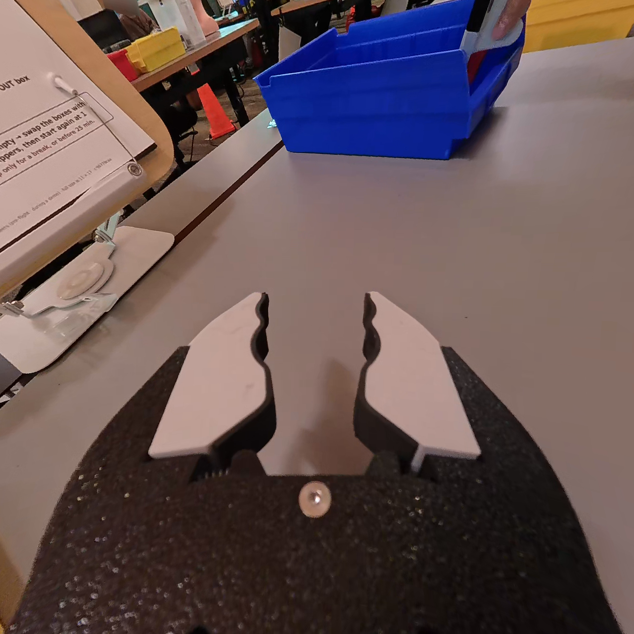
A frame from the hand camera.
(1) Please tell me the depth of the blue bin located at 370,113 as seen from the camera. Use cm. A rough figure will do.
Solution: 33 cm
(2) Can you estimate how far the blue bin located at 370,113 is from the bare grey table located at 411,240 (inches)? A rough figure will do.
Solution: 7 in
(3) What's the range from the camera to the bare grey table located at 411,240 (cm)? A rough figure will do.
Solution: 26 cm
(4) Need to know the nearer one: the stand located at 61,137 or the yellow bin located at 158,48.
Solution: the stand
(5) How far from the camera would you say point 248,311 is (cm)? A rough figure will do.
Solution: 11 cm
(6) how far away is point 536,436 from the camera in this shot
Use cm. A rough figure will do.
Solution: 15 cm
